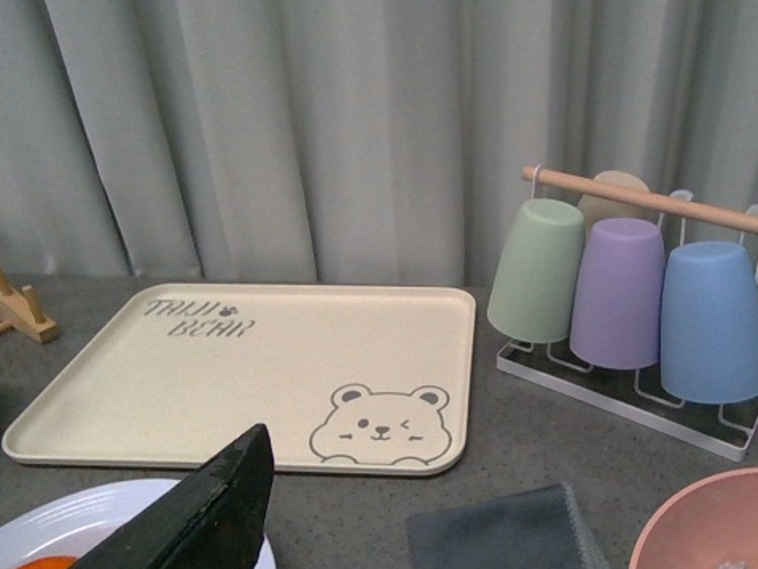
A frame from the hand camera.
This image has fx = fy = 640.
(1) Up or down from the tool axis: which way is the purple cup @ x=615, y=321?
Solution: Move down.
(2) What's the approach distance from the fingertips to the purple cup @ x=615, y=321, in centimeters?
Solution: It's 34.2 centimeters.
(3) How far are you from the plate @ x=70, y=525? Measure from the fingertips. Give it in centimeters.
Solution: The plate @ x=70, y=525 is 44.5 centimeters away.
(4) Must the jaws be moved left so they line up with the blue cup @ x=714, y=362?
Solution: no
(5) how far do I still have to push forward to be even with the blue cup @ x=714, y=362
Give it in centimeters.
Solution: 29.6 centimeters ahead.
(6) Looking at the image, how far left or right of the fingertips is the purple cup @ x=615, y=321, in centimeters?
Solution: 10.4 centimeters to the right.
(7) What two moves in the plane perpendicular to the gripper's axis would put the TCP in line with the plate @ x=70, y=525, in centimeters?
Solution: The alignment correction needed for the plate @ x=70, y=525 in the gripper's own frame is 27.7 centimeters to the left and 27.5 centimeters down.
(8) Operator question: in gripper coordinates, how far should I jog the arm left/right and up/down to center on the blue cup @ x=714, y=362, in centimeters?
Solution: The gripper should go 16.7 centimeters to the right and 19.8 centimeters down.
